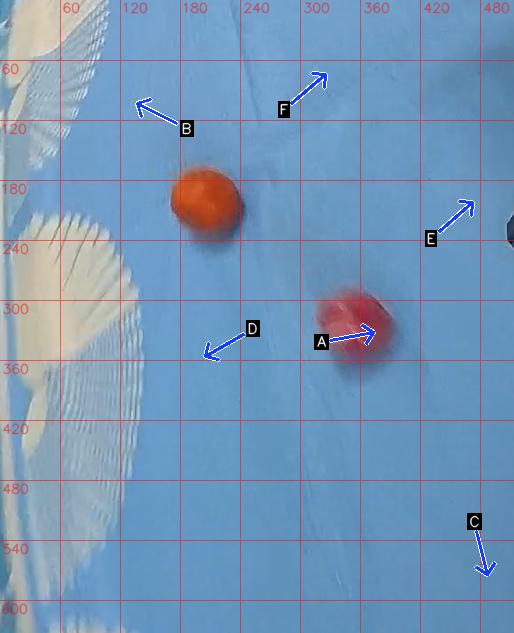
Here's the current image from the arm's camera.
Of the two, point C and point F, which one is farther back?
Point F
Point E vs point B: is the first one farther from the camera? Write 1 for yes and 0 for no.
0
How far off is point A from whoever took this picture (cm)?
28.0 cm
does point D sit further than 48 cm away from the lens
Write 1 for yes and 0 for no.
0
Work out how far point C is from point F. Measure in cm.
26.2 cm
